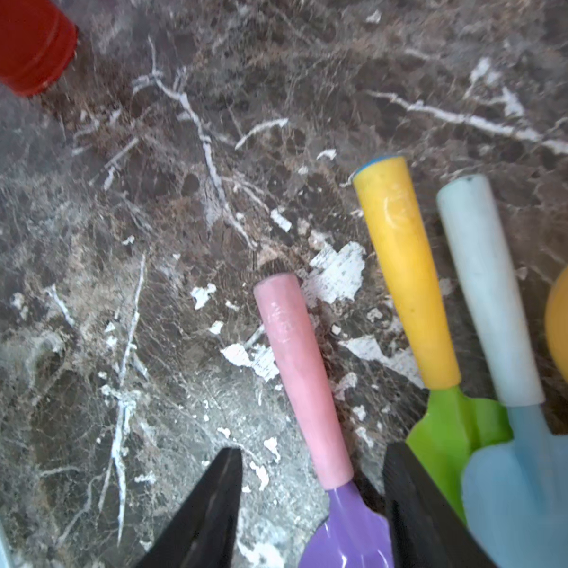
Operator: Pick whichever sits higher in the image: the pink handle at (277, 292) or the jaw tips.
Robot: the pink handle at (277, 292)
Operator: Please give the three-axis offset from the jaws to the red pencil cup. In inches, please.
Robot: left by 10.2 inches, up by 5.8 inches and forward by 11.1 inches
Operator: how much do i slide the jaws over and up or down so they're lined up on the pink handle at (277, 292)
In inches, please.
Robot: left by 0.6 inches and up by 0.4 inches
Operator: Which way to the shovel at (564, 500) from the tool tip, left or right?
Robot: right
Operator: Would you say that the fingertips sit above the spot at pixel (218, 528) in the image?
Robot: yes
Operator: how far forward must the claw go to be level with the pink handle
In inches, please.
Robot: 3.3 inches
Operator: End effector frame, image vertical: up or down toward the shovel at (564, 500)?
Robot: down
